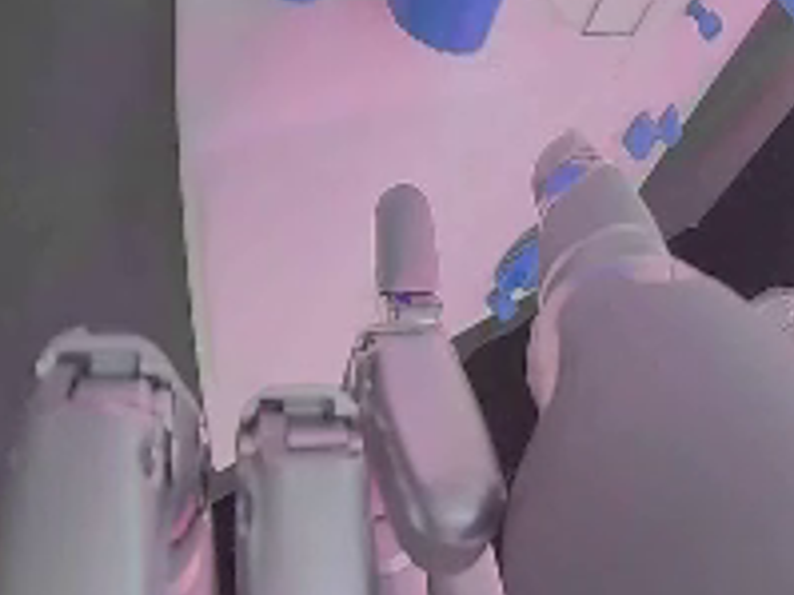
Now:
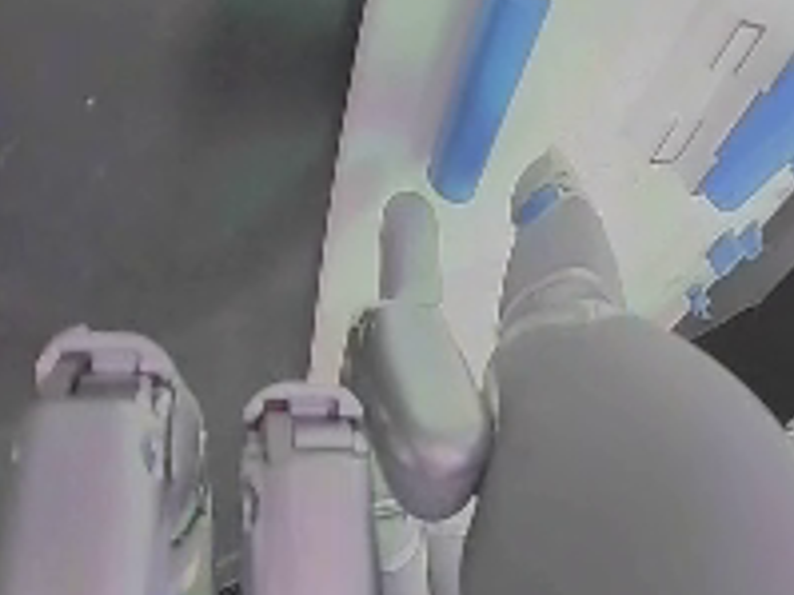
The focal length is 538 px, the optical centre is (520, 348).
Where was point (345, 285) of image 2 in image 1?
[205, 126]
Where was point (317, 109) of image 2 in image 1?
out of view
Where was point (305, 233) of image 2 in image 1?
[156, 66]
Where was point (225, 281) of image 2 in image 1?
[79, 125]
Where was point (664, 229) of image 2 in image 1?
[563, 86]
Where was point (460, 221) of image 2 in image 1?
[323, 51]
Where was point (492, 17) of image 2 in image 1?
out of view
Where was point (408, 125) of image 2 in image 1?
out of view
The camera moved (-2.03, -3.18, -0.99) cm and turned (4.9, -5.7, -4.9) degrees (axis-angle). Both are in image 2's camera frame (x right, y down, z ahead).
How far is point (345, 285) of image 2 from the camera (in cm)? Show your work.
Same point in image 1: (205, 126)
Lens distortion: too large to triangulate
Depth by eye ~ 16.2 cm
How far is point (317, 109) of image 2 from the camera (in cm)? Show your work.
Same point in image 1: out of view, so can't triangulate
Depth by eye ~ 11.3 cm
